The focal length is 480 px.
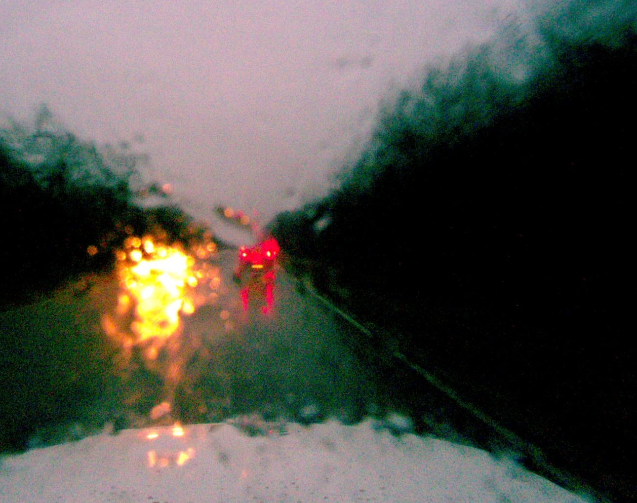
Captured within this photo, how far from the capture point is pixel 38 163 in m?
22.6

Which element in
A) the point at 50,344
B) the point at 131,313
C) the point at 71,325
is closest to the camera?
the point at 50,344

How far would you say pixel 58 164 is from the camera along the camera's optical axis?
30210 millimetres

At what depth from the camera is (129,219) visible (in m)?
38.9

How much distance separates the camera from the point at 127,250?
39.0m

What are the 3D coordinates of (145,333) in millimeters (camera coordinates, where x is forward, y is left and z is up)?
(7858, 2967, -1388)

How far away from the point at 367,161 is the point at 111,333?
2138cm

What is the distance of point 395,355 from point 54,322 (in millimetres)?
6765

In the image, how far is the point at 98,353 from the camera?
6.50 meters

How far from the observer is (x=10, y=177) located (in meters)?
19.4

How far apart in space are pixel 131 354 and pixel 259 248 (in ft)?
51.6

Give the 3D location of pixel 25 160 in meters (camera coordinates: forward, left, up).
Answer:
(20.42, 13.67, 4.19)

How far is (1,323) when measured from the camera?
875 cm

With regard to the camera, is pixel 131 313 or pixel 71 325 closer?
pixel 71 325

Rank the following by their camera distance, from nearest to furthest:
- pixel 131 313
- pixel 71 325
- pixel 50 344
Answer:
1. pixel 50 344
2. pixel 71 325
3. pixel 131 313

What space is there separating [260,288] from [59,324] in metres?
13.4

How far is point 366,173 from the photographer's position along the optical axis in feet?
98.4

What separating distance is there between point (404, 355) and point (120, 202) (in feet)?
117

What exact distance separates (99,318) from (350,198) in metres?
24.0

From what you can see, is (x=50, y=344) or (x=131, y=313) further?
(x=131, y=313)

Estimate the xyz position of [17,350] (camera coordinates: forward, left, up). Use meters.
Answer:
(6.60, 4.52, -1.48)

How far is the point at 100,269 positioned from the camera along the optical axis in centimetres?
2694
